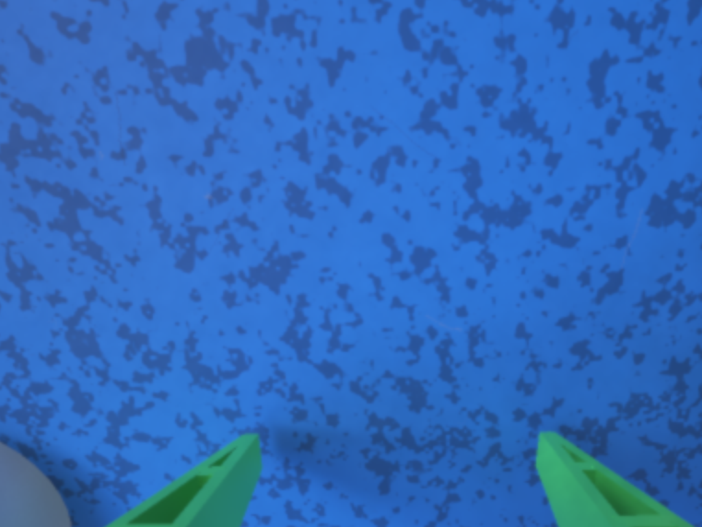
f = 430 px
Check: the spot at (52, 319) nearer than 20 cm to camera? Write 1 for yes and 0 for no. 1
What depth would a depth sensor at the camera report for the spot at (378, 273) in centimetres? Approximately 10.5 cm
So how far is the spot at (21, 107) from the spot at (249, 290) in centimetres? Approximately 5.7 cm
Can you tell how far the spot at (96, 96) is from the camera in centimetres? Approximately 10.6 cm
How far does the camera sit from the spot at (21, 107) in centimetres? Approximately 10.9 cm
